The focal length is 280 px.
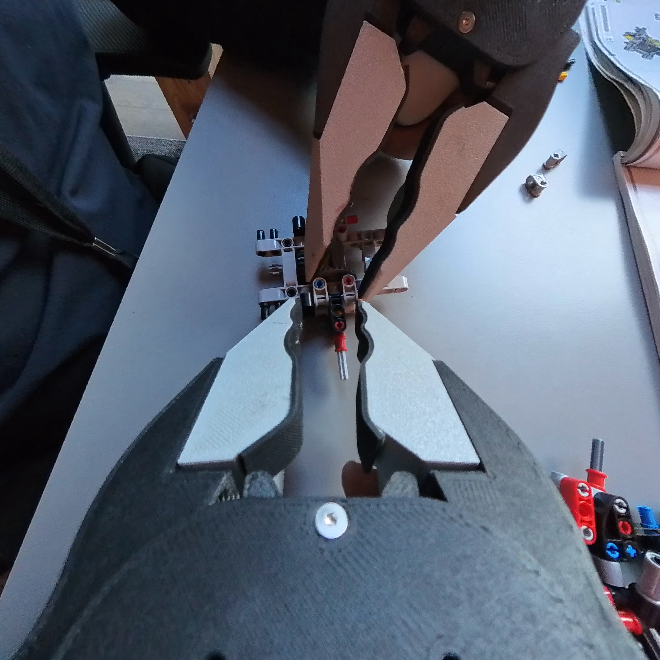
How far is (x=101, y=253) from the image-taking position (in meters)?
0.20

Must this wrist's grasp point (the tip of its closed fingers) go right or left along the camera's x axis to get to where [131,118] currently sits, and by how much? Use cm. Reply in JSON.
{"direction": "left", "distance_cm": 86.6}

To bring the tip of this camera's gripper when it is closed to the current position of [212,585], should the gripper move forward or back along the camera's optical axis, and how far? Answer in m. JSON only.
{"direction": "back", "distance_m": 0.111}

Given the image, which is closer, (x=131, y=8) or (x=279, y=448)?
(x=279, y=448)

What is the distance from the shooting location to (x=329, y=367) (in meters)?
0.16

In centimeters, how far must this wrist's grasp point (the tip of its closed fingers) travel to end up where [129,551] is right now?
12.2

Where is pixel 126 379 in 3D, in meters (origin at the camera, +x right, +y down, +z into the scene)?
(-0.116, 0.028, 0.159)

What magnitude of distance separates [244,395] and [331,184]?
9.7cm

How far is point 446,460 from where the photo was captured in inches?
2.52

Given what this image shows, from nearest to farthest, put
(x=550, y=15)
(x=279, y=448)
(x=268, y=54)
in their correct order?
(x=279, y=448), (x=550, y=15), (x=268, y=54)

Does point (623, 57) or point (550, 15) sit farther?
point (623, 57)

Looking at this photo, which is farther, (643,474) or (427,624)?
(643,474)

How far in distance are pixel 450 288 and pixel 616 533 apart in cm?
13.5

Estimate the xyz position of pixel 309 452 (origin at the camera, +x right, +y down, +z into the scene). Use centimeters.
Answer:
(-1.1, 6.5, 14.7)

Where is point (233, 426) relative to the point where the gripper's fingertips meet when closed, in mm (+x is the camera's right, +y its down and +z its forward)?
(-24, 39, -82)

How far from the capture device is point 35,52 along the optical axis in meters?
0.16

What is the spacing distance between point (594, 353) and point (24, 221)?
341mm

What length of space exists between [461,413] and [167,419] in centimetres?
7.8

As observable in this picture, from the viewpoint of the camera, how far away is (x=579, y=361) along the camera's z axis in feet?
0.54

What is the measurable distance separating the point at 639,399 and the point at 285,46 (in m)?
0.35

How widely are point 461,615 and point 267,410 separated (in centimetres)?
5.4

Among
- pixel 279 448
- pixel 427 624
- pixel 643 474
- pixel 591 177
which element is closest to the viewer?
pixel 427 624

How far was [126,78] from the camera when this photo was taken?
128.4 centimetres

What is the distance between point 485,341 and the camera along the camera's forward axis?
0.550ft

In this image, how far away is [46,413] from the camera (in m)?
0.20

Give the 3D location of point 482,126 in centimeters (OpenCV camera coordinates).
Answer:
(6.4, -8.5, 11.6)

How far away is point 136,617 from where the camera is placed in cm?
3.9
